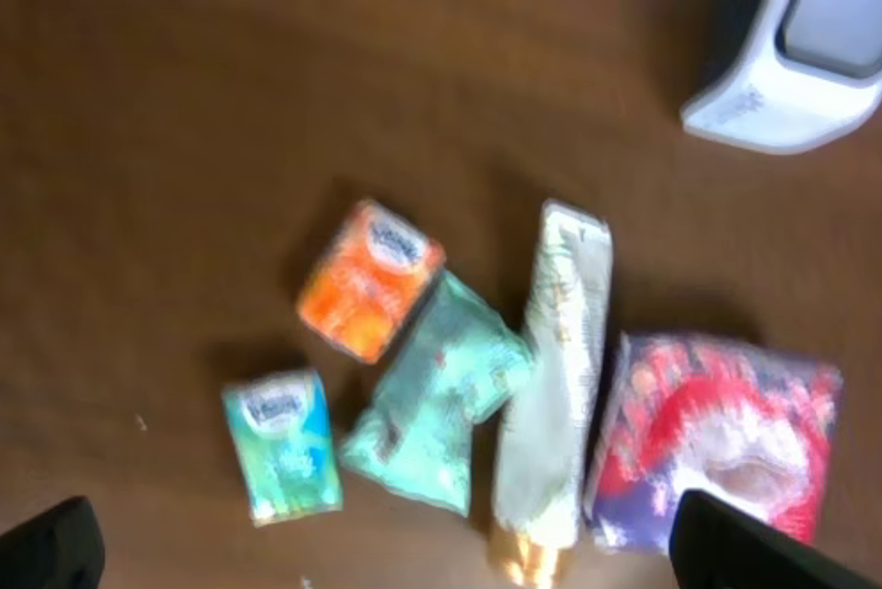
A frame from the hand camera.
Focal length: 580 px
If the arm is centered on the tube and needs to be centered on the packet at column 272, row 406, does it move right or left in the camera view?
left
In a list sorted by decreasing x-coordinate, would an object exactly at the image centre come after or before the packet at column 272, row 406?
before
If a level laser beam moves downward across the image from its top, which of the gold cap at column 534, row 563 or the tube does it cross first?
the tube
